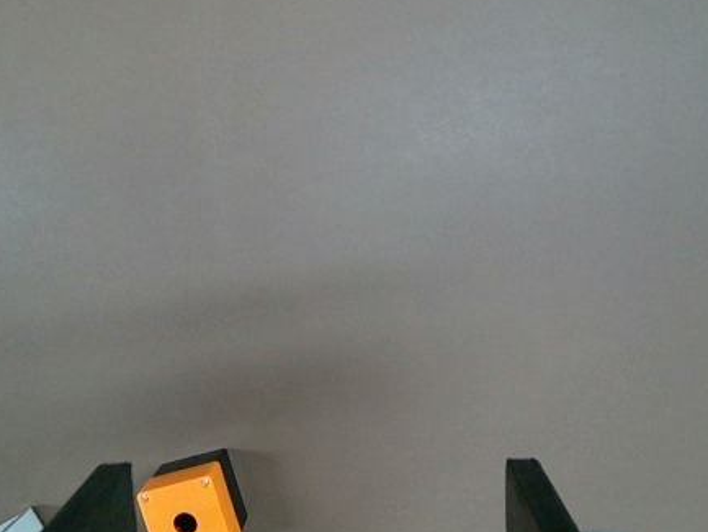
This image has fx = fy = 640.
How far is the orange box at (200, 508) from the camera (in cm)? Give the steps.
Actual size ~ 8.9 cm
Edges: (146, 525), (241, 496)
Size in pixels = sqrt((241 - 146)**2 + (525 - 496)**2) = 99 px
Distance from the camera = focal length * actual size / size in pixels = 640 * 8.9 / 99 = 57.5 cm
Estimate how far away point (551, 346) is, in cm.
61.2
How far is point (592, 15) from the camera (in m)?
0.587
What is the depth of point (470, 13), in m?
0.591
